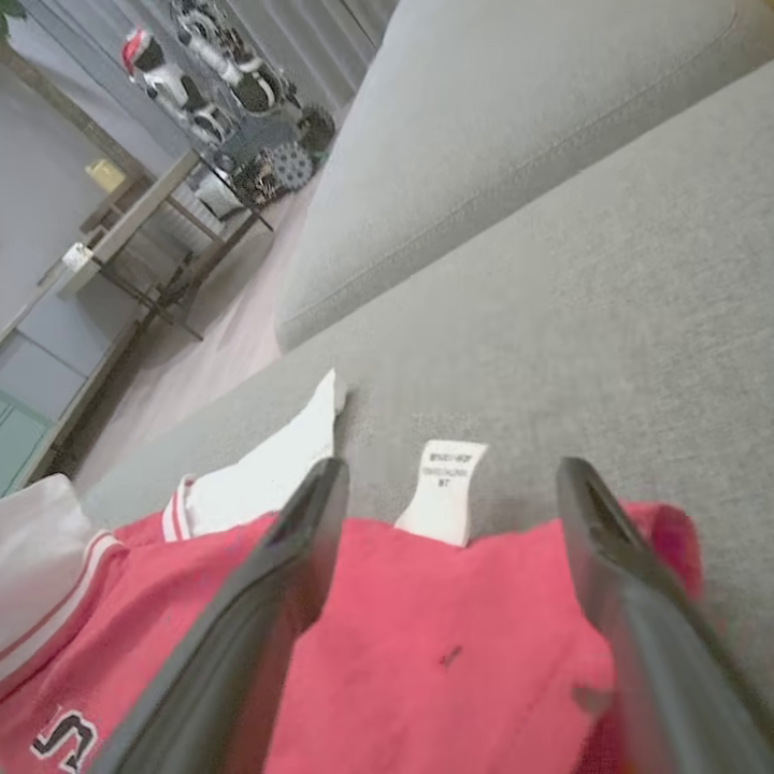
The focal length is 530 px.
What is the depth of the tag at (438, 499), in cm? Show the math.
Actual span ~ 3.1 cm
Edge pixels: (431, 538), (450, 440)
Apparent span = sqrt((450 - 431)**2 + (538 - 440)**2) = 100 px
Distance from the camera = focal length * actual span / apparent span = 530 * 3.1 / 100 = 16.4 cm
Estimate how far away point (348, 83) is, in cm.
314.0
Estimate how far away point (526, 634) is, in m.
0.111
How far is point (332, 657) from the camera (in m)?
0.141
